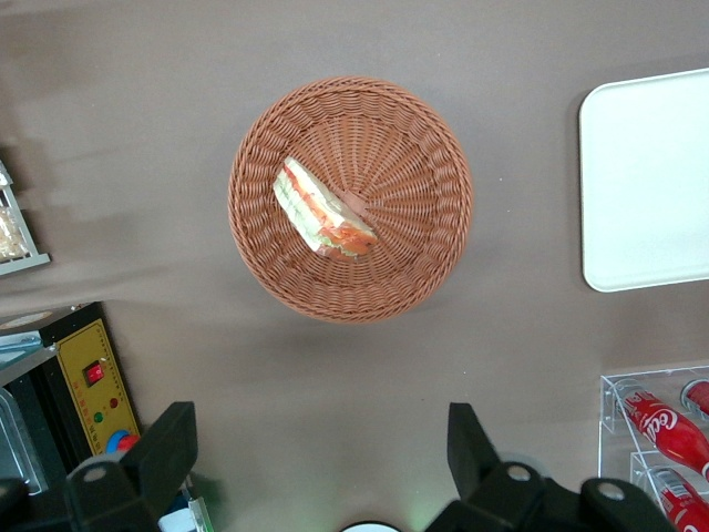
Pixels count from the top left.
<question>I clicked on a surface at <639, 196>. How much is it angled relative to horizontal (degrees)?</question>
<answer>0 deg.</answer>
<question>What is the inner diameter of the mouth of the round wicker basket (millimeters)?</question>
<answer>274 millimeters.</answer>
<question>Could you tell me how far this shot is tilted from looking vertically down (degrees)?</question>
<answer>12 deg.</answer>
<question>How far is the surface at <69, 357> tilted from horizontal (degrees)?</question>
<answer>89 deg.</answer>
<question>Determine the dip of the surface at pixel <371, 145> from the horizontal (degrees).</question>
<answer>2 deg.</answer>
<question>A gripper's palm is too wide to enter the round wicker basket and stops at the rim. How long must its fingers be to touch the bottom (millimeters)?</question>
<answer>43 millimeters.</answer>
